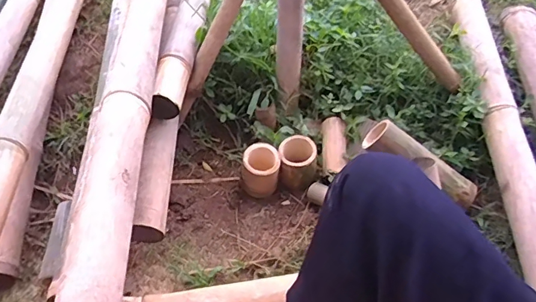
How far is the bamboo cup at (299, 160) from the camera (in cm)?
97.5
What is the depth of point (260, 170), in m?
0.925
